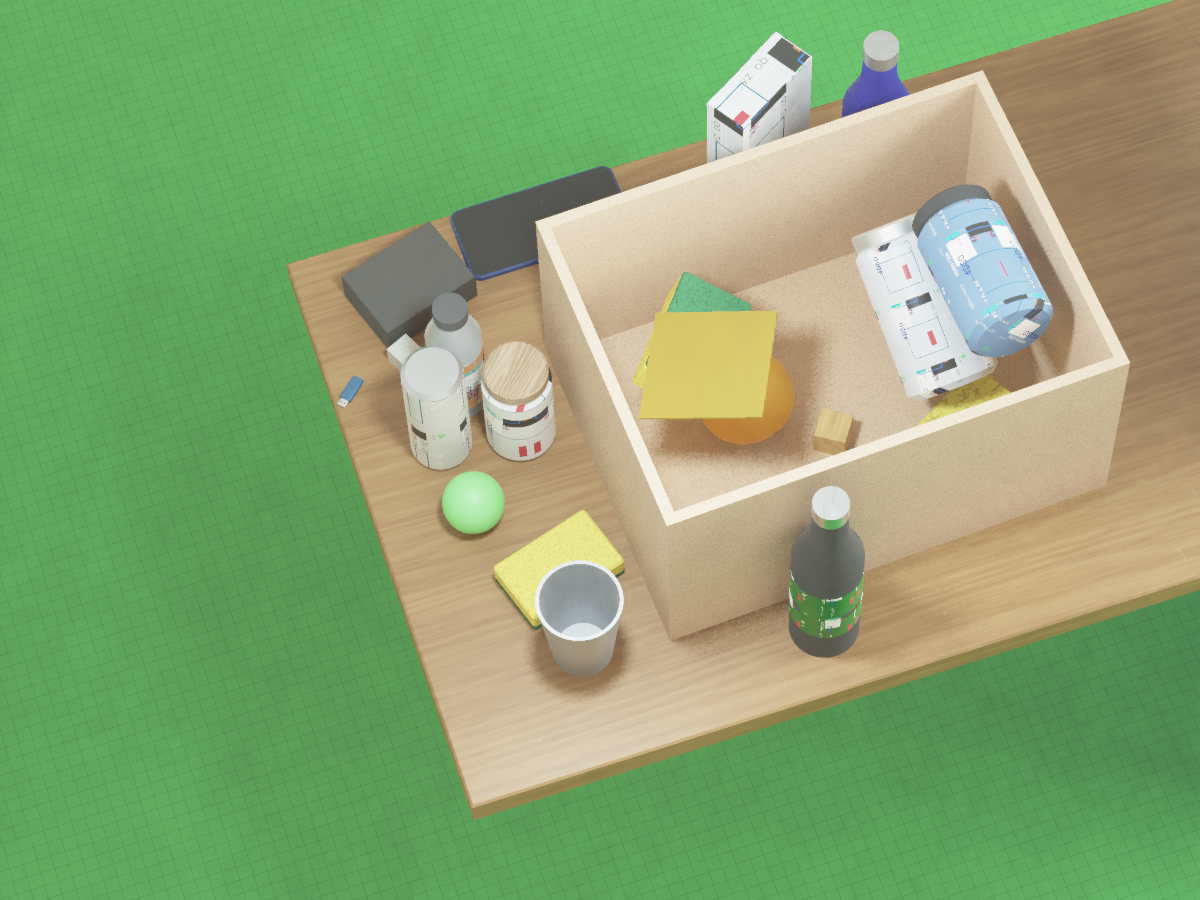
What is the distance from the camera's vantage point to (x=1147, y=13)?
11.818ft

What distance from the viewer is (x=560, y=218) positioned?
326.4cm

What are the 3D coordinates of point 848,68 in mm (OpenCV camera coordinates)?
(289, -443, 4601)

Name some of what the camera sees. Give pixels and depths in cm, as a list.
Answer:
- phone (512, 219): 351.1 cm

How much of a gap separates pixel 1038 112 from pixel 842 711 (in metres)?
0.90

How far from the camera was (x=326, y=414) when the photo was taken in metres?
4.41

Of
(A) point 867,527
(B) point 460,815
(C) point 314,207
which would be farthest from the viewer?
(C) point 314,207

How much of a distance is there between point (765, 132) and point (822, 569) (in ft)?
1.39

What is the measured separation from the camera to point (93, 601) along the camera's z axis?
431.3 centimetres

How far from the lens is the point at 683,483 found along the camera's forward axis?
339.2 cm

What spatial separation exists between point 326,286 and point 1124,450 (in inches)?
28.08

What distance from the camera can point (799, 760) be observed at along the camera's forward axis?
13.797ft

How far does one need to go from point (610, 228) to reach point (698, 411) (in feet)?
0.58

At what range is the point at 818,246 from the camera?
11.348 feet

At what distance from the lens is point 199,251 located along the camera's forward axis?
14.800ft

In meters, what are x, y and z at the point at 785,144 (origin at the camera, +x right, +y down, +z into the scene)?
(0.154, -0.254, 3.291)

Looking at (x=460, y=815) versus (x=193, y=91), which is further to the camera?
(x=193, y=91)

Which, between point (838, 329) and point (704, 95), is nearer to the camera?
point (838, 329)
